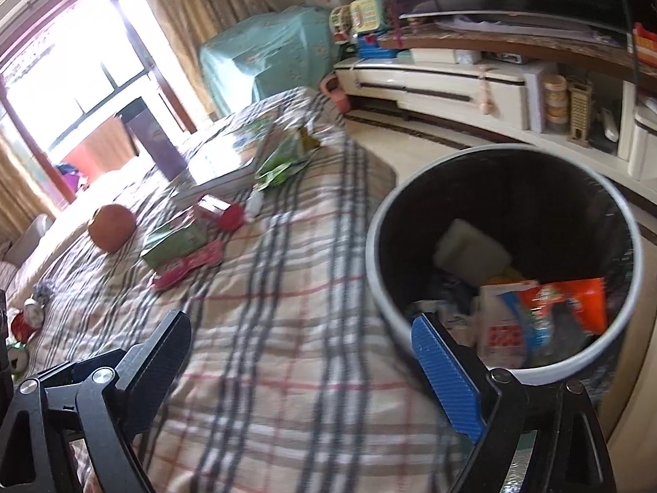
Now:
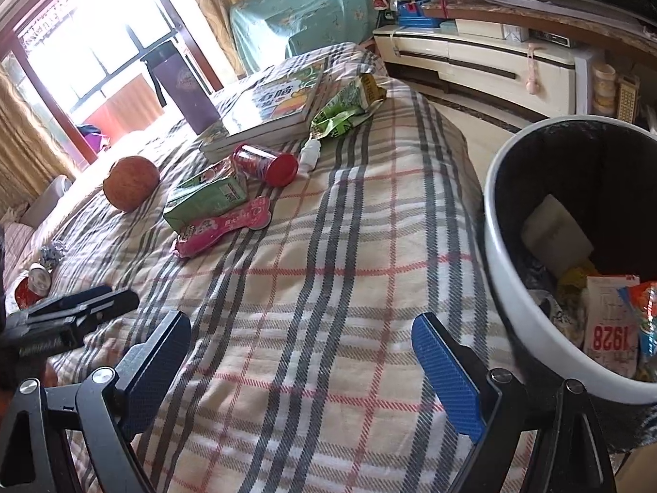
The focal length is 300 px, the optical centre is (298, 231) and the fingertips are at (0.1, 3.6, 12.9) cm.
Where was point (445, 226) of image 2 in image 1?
[345, 256]
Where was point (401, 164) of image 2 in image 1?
[321, 208]
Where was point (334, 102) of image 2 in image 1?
[275, 155]
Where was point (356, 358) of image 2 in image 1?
[277, 355]
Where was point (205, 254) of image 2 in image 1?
[175, 287]
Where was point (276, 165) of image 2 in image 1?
[227, 213]
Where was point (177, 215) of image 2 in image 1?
[152, 256]
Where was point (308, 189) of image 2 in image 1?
[252, 232]
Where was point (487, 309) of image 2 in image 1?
[368, 315]
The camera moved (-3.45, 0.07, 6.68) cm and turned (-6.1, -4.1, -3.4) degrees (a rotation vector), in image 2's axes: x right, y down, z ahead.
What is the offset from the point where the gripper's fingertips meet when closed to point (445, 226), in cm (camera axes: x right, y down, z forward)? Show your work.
Same point in image 1: (345, 256)
Lens distortion: too large to triangulate
Estimated depth ≈ 15.8 cm
Right of the camera ≈ 8.5 cm
Down from the camera ≈ -0.3 cm
From the fingertips = (right, down, depth) − fingertips = (8.5, -0.3, 15.8) − (0.1, 3.6, 12.9) = (8.4, -3.9, 2.9) cm
Is that point where the fingertips would close? no
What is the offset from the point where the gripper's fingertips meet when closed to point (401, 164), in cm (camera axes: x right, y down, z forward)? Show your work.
Same point in image 1: (321, 208)
Lens distortion: too large to triangulate
Estimated depth ≈ 21.3 cm
Right of the camera ≈ 7.8 cm
Down from the camera ≈ -5.0 cm
From the fingertips = (right, down, depth) − fingertips = (7.8, -5.0, 21.3) − (0.1, 3.6, 12.9) = (7.7, -8.6, 8.4) cm
Is that point where the fingertips would close? no
